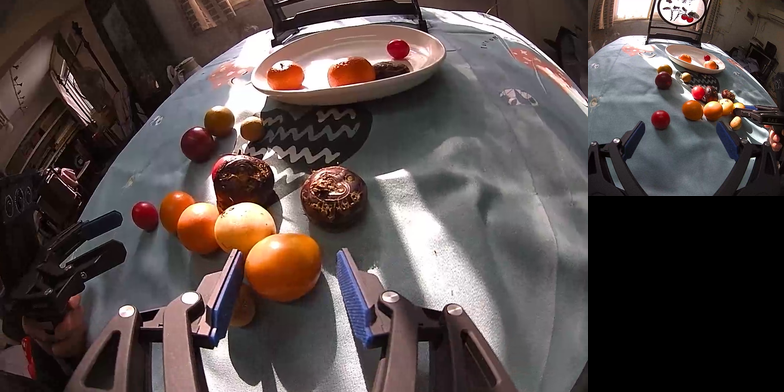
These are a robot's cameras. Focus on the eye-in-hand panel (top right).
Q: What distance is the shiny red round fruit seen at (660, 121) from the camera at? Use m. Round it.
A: 0.13 metres
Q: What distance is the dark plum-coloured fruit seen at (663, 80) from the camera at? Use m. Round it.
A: 0.19 metres
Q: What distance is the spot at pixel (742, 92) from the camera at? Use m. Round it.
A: 0.30 metres
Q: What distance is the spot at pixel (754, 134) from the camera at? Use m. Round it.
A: 0.17 metres
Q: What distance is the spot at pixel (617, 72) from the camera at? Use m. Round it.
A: 0.20 metres
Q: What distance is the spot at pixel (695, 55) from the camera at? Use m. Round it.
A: 0.42 metres
